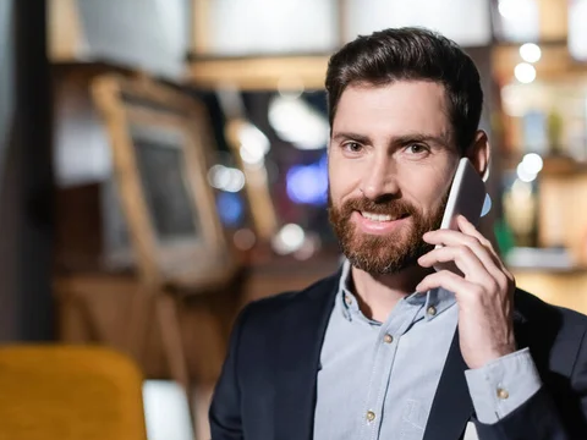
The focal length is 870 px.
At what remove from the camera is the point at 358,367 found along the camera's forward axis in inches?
56.3

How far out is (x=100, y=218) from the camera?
4149 mm

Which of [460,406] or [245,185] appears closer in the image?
[460,406]

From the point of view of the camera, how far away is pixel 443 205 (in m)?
1.38

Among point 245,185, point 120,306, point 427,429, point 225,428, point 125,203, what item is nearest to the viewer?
point 427,429

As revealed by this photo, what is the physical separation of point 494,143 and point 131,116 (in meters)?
1.66

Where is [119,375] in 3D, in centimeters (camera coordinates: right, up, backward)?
(-29, -26, -145)

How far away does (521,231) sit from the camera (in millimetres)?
4216

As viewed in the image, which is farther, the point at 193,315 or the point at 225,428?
the point at 193,315

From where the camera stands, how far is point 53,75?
154 inches

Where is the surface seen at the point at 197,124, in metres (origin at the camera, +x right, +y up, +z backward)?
(-0.49, 0.49, -4.40)

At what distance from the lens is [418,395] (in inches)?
53.7

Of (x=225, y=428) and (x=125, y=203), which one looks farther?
(x=125, y=203)

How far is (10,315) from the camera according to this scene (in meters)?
3.73

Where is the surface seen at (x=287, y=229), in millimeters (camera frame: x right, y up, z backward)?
(-31, -52, -4923)

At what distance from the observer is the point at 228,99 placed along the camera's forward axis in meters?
5.02

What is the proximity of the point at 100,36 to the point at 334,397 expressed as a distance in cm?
302

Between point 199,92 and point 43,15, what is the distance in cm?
124

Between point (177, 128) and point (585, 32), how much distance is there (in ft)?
6.76

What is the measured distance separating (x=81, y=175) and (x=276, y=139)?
1311mm

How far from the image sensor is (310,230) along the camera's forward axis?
4.89 meters

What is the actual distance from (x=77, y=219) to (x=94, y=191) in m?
0.17

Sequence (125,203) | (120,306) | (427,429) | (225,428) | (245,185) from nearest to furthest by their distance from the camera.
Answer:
(427,429)
(225,428)
(125,203)
(120,306)
(245,185)
